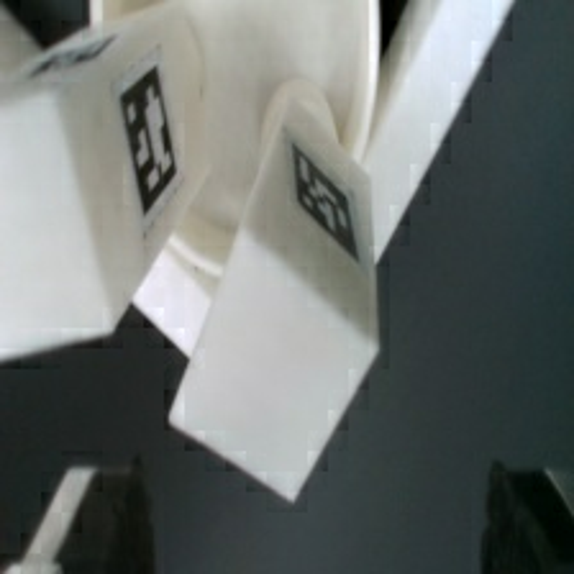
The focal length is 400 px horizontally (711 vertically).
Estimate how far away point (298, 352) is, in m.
0.09
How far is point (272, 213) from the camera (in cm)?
8.9
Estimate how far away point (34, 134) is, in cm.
8.8
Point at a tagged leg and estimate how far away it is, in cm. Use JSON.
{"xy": [270, 347], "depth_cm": 8.9}
